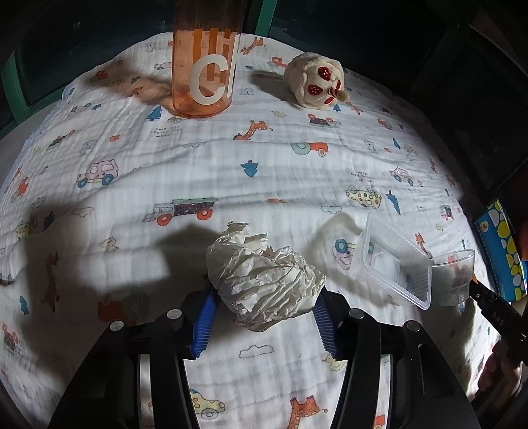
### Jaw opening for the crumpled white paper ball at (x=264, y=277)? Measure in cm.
5.7 cm

